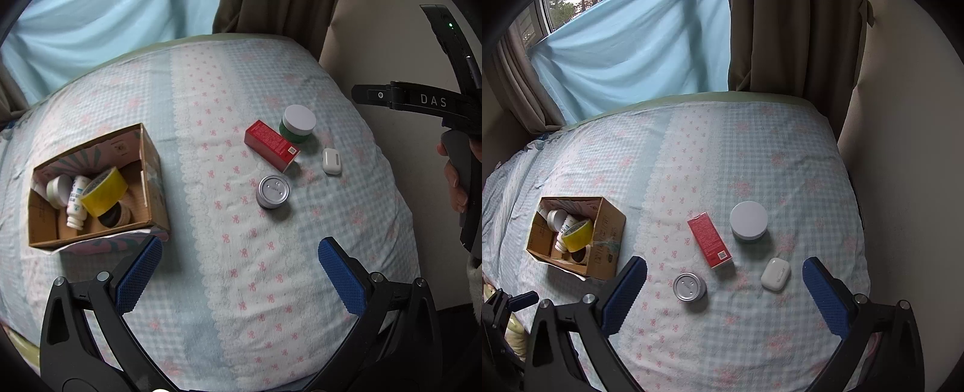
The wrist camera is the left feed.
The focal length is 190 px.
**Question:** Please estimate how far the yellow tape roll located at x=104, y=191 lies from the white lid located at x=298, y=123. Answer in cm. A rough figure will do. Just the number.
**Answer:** 37

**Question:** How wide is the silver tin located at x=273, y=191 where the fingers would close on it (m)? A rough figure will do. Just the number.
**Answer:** 0.06

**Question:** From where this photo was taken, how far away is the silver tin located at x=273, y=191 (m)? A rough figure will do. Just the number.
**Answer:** 0.30

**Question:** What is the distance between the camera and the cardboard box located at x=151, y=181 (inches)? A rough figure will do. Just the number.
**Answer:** 10

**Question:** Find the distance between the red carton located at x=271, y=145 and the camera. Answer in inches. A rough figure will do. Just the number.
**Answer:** 13

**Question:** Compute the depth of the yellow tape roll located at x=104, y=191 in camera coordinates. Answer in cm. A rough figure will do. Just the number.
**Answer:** 24

